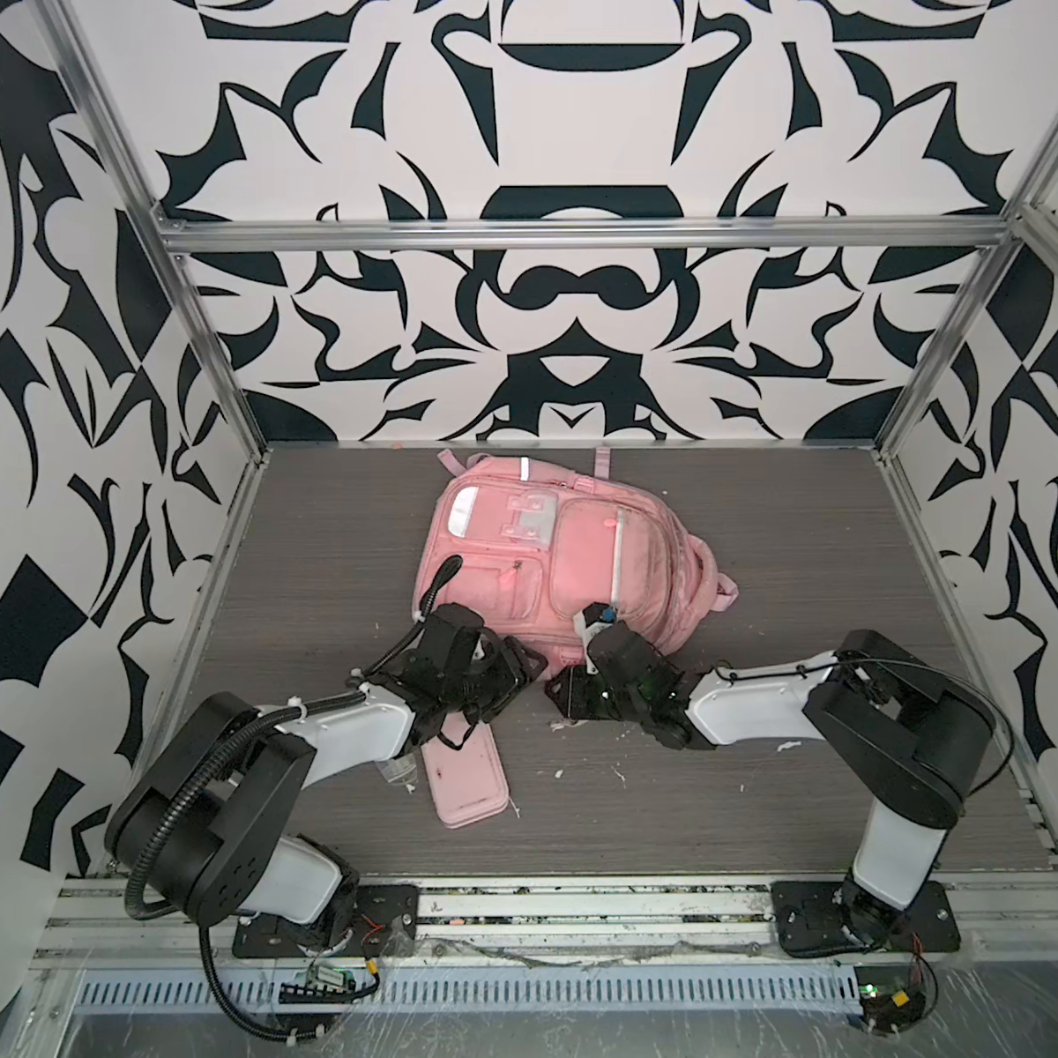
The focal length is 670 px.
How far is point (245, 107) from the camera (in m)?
0.84
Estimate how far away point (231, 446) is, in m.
1.24
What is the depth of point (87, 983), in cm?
71.5
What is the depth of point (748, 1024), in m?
0.70
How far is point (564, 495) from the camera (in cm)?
110.0
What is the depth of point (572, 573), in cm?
97.5
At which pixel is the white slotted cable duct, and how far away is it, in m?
(726, 988), 0.718 m
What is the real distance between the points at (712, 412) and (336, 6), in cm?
82.6
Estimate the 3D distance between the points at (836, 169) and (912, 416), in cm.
48.2
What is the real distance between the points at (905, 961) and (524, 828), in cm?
44.6
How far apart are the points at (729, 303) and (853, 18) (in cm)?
38.4
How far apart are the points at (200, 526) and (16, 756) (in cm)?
49.3
